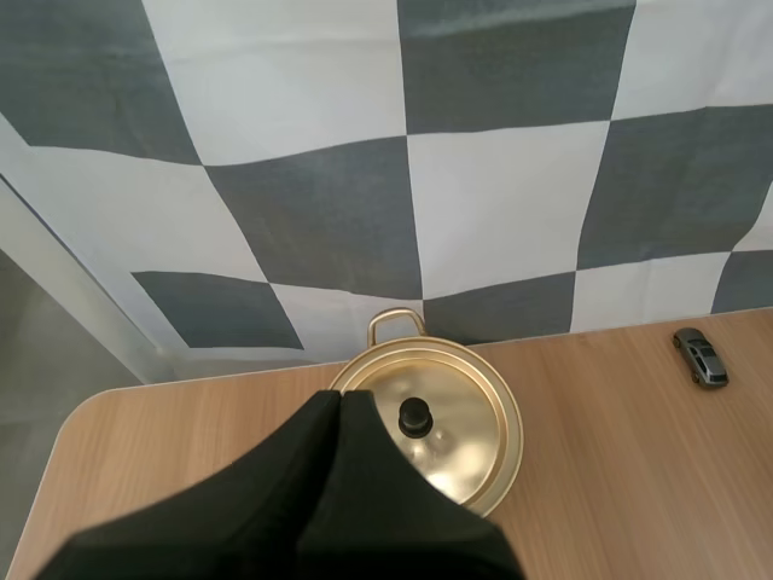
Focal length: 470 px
To place the small grey toy car at the black knob, which direction across the image would it travel, left or right? Answer: left
Is the black knob over 1 centimetre across? Answer yes or no. Answer: yes
From the camera's view, does the small grey toy car sit to the right or to the left of the lid? Answer: right
Is the small grey toy car narrow enough to fit in a gripper that opens to 6.4 centimetres? Answer yes or no. Answer: yes
